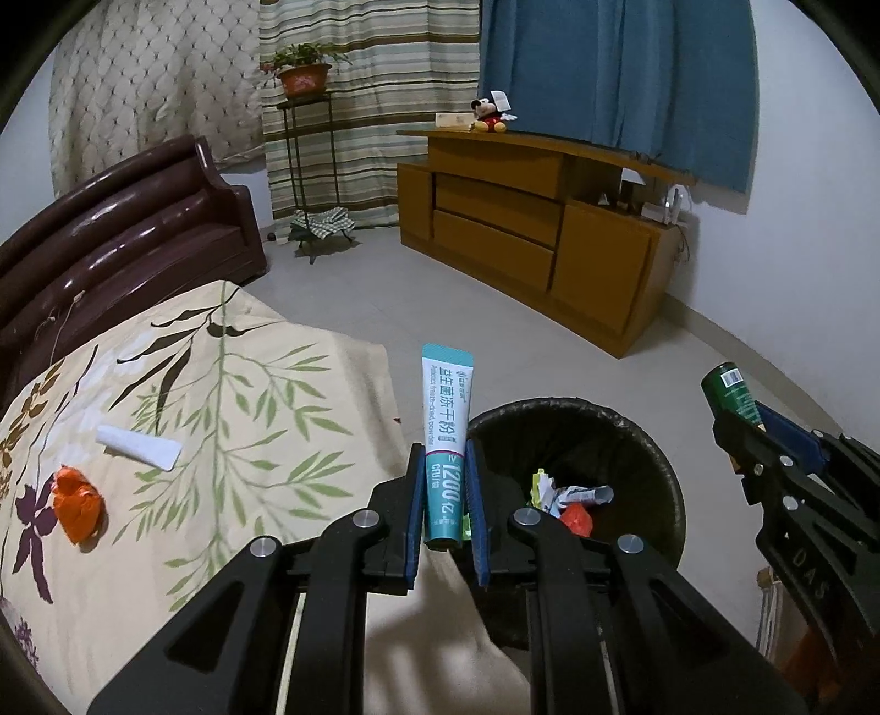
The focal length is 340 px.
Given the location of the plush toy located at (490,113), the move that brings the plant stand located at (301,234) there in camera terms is 40.2 inches to the right, 13.0 inches up and 22.3 inches back.
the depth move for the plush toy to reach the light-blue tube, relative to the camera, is closer
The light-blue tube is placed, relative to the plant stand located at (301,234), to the right in this shot.
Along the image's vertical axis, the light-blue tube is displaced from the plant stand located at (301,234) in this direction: down.
